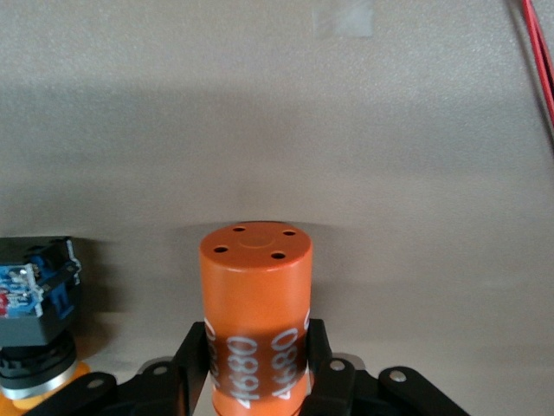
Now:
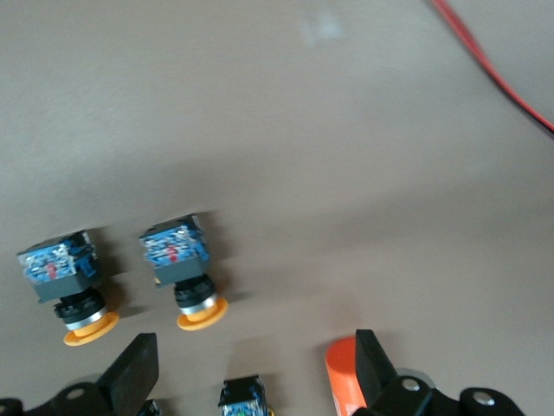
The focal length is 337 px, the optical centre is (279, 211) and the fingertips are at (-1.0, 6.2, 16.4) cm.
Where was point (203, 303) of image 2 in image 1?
[46, 385]
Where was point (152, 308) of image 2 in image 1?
out of view
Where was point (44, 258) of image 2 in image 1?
out of view
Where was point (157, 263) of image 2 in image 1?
out of view
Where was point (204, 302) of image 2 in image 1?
[48, 382]
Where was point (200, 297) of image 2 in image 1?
[40, 376]
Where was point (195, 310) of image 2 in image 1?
[26, 394]
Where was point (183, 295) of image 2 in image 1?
[7, 370]
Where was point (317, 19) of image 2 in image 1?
[344, 5]
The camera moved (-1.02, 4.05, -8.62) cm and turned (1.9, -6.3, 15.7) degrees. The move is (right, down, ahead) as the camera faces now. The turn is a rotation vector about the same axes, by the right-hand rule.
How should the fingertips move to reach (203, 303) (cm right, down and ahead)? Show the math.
In image 1: (46, 385)
Lens distortion: small
With the camera's turn undone = (46, 385) rotated by (-1.9, 6.3, -15.7) degrees = (146, 438)
Disparity in y = 438 - 303 = 135 px
Pixels from centre = 438 - 211 = 227 px
Depth = (focal length × move down - pixels from centre × move ahead) / disparity = (337 × 4.05 - 227 × (-8.62)) / 135 = (1364.85 - (-1956.74)) / 135 = 3321.59 / 135 = 24.6 cm
Right of the camera = (x - centre x) × depth / focal length = (203 - 279) × 24.6 / 337 = -5.5 cm
Down from the camera = (y - centre y) × depth / focal length = (303 - 211) × 24.6 / 337 = 6.7 cm
Offset = (right, down, depth) - fingertips = (-5.5, 6.7, 24.6) - (-1.0, 6.2, 16.4) = (-4.5, 0.5, 8.2) cm
If I closed now, would that point be between the fingertips? no
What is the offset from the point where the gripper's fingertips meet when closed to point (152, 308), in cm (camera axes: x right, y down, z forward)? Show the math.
In image 1: out of view, so can't triangulate
Depth by eye ≈ 27.5 cm
Right of the camera ≈ -10.5 cm
Down from the camera ≈ 8.0 cm
Offset = (right, down, depth) - fingertips = (-10.5, 8.0, 27.5) - (-1.0, 6.2, 16.4) = (-9.5, 1.8, 11.1) cm
If I closed now, would that point be between the fingertips? no
